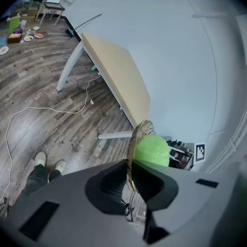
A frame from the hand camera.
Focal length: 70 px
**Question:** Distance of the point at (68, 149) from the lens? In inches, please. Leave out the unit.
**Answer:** 28.5

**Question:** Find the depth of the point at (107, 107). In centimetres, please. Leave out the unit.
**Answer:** 133.8

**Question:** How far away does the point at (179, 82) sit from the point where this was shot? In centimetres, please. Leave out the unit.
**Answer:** 97.3

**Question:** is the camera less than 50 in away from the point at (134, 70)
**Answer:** Yep.

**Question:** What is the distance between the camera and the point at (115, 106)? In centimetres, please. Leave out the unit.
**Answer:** 152.0

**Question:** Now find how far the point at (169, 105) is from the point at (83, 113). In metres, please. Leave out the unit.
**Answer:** 1.535

